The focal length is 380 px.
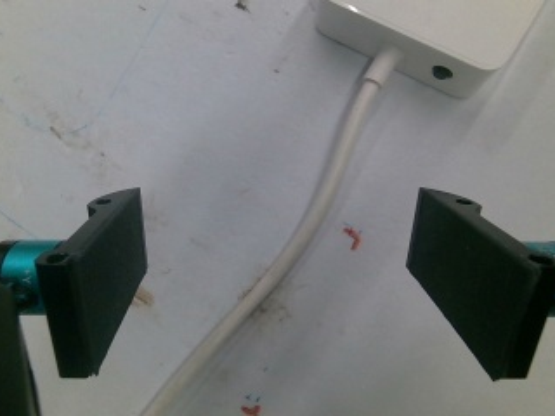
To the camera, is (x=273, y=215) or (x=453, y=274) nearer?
(x=453, y=274)

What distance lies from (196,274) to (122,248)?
100mm

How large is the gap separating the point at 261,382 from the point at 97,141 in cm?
15.4

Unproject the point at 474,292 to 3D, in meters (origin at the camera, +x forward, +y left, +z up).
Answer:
(0.087, -0.043, -0.019)

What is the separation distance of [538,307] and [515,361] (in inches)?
0.49

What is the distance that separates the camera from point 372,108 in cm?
19.0

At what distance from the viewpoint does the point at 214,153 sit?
0.195m

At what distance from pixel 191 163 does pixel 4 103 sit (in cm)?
12.5

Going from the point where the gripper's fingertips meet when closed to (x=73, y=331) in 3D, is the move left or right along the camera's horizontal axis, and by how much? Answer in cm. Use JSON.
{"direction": "left", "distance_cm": 4.0}

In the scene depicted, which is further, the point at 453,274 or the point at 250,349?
the point at 250,349

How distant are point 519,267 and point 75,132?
213 mm

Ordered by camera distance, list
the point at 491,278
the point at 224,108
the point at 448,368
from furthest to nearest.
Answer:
1. the point at 224,108
2. the point at 448,368
3. the point at 491,278

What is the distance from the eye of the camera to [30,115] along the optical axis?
0.208m

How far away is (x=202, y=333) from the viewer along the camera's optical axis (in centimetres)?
18.7

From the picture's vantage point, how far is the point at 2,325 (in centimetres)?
5.6

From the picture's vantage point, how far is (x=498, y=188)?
0.182 metres

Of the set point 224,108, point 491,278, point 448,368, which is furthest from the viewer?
point 224,108

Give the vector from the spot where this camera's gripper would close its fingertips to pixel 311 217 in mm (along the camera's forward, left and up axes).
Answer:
(72, -16, 3)

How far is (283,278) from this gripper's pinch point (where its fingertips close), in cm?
7.7

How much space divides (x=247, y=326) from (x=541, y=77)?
7.16 inches

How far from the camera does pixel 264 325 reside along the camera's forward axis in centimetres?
18.5

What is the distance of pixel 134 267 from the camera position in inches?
4.15

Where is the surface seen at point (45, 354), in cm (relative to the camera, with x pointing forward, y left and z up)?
(19.3, 12.6, -8.0)

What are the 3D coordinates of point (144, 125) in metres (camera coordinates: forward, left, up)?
(0.200, 0.073, 0.045)

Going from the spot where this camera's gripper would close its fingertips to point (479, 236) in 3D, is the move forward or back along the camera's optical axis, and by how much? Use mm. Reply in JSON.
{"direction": "back", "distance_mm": 28}

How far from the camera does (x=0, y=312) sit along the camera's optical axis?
0.058 m
